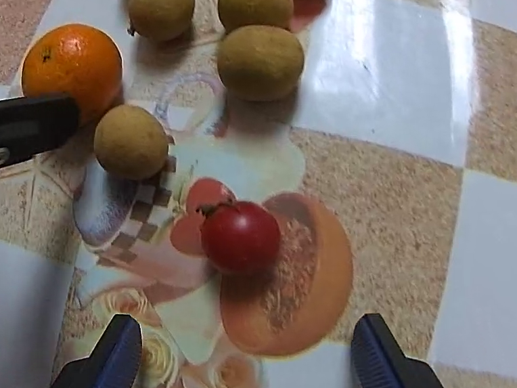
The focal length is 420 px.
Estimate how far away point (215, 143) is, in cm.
14.4
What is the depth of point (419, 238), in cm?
12.9
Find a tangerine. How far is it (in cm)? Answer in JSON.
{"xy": [77, 59], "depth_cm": 12.5}
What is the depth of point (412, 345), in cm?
12.4
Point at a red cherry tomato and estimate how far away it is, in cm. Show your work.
Location: (242, 235)
Opposite edges: (201, 237), (280, 237)
Size in the image = 280 - 201 = 79 px
True size ≈ 2.3 cm
Depth = focal length × true size / size in the image = 420 × 2.3 / 79 = 12.2 cm
